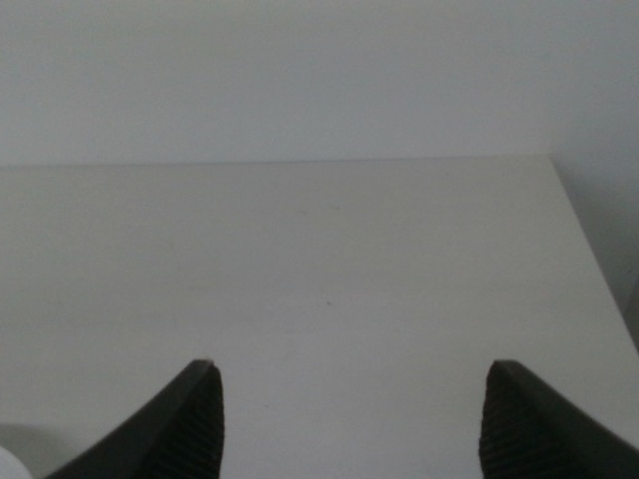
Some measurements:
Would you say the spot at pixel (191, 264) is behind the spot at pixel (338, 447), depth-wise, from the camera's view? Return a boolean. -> True
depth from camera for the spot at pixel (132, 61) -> 59cm.
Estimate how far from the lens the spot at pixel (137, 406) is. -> 43cm.
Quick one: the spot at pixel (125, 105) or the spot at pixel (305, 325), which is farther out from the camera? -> The spot at pixel (125, 105).
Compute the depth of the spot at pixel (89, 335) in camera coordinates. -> 48cm.
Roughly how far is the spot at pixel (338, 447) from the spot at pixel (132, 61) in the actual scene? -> 41cm.
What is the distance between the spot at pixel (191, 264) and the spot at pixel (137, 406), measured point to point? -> 15cm.
